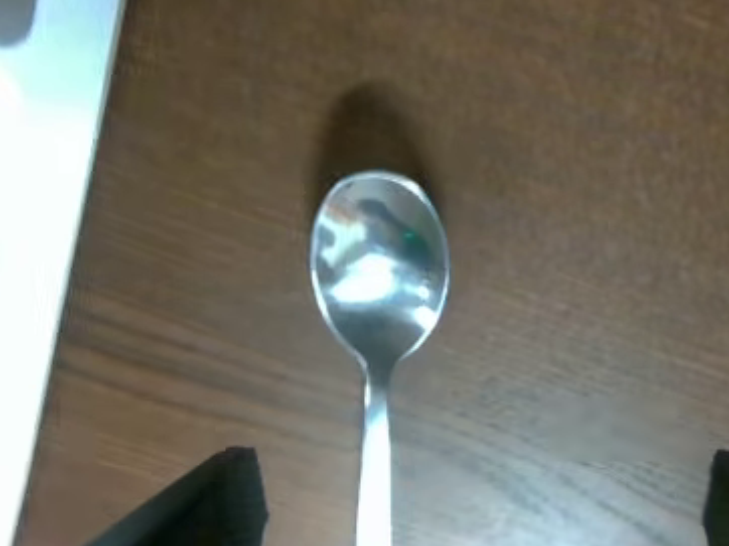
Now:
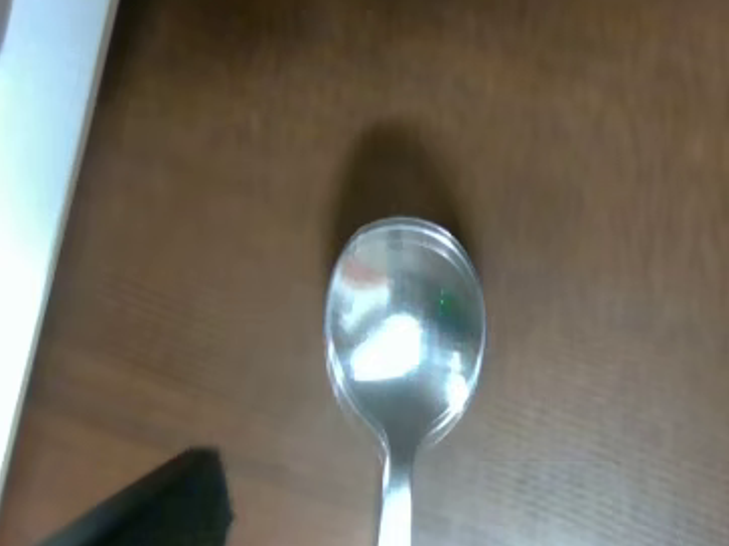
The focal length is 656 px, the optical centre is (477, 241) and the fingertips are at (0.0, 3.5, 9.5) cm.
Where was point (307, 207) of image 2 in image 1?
[292, 160]
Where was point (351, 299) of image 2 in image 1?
[332, 237]
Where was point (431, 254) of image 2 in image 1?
[400, 198]
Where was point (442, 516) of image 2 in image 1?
[414, 427]
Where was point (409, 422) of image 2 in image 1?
[385, 347]
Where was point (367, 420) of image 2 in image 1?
[348, 344]
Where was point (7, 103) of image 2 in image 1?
[42, 68]
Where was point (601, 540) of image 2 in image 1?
[555, 448]
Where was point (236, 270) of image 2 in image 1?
[232, 216]
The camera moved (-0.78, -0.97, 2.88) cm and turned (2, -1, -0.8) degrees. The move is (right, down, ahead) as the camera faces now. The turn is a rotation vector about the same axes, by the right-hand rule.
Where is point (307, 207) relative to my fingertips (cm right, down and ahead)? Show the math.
Match in image 1: (292, 160)
Lens distortion: small
Corrected for the turn = (292, 160) rotated by (-2, 1, 0.8) degrees = (306, 181)
Disparity in y = 181 - 207 = -26 px
Pixels from centre = 181 - 241 = -60 px
Depth = (focal length * move down - pixels from centre * move ahead) / disparity = (656 * (-0.97) - (-60) * 2.88) / (-26) = (-636.32 - (-172.8)) / (-26) = -463.52 / (-26) = 17.8 cm
Right of the camera = (x - centre x) * depth / focal length = (307 - 477) * 17.8 / 656 = -4.6 cm
Down from the camera = (y - centre y) * depth / focal length = (207 - 241) * 17.8 / 656 = -0.9 cm
Offset = (right, down, depth) - fingertips = (-4.6, -0.9, 17.8) - (0.0, 3.5, 9.5) = (-4.6, -4.4, 8.3) cm
Between the fingers? no
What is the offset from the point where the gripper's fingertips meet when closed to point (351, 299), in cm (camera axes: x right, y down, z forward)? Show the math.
Match in image 1: (332, 237)
Lens distortion: small
Corrected for the turn = (332, 237) rotated by (-2, 1, 0.8) degrees = (344, 258)
Disparity in y = 258 - 299 = -41 px
Pixels from centre = 258 - 241 = 17 px
Depth = (focal length * move down - pixels from centre * move ahead) / disparity = (656 * (-0.97) - 17 * 2.88) / (-41) = (-636.32 - 48.96) / (-41) = -685.28 / (-41) = 16.7 cm
Right of the camera = (x - centre x) * depth / focal length = (351 - 477) * 16.7 / 656 = -3.2 cm
Down from the camera = (y - centre y) * depth / focal length = (299 - 241) * 16.7 / 656 = 1.5 cm
Offset = (right, down, depth) - fingertips = (-3.2, 1.5, 16.7) - (0.0, 3.5, 9.5) = (-3.2, -2.0, 7.2) cm
Between the fingers? no
